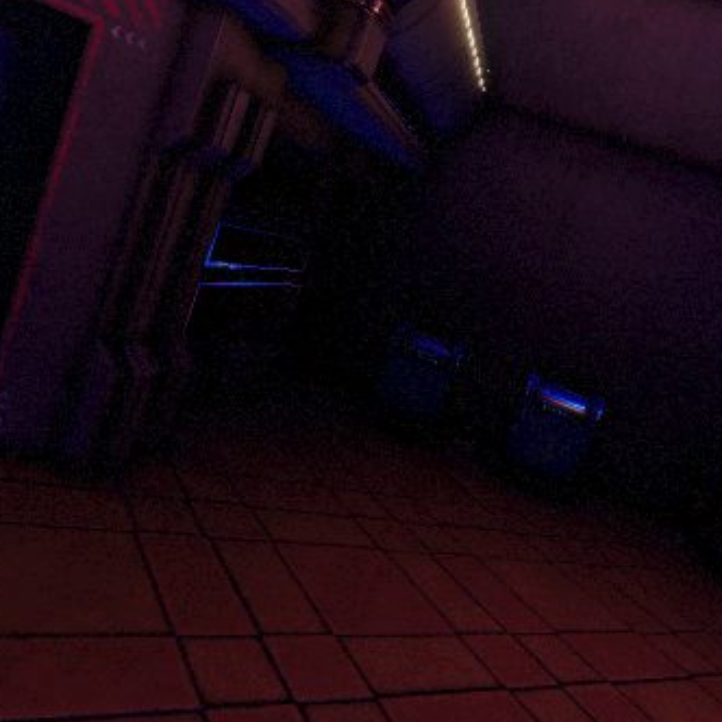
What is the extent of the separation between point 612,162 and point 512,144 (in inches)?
48.1

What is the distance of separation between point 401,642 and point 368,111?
4075mm

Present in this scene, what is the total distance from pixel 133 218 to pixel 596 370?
6475 mm

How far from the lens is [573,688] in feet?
13.7

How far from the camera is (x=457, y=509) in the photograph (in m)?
6.32

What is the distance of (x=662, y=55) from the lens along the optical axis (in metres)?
8.28

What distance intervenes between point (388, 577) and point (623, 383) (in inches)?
209

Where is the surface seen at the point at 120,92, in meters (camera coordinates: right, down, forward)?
(-1.38, -1.54, 3.84)

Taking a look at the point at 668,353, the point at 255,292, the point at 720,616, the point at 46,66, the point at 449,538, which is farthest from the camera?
the point at 668,353

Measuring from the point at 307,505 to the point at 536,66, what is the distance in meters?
6.40

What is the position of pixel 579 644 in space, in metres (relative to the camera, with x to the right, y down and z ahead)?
(1.41, 1.83, 4.72)

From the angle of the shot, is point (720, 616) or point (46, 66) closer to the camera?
point (46, 66)

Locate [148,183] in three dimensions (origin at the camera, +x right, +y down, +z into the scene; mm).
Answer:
(-1278, -1071, 4069)

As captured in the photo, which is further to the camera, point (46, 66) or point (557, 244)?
point (557, 244)

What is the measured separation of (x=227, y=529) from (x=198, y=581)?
0.67m

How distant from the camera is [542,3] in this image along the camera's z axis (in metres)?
8.51

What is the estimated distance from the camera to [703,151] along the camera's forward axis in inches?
326

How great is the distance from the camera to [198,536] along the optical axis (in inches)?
165

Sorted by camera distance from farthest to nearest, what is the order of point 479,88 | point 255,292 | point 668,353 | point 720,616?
point 668,353 > point 479,88 > point 255,292 > point 720,616

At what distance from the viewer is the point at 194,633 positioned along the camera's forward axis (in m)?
3.33

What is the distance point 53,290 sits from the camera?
13.2 feet

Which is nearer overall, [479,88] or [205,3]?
[205,3]

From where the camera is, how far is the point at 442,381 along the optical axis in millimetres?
8175
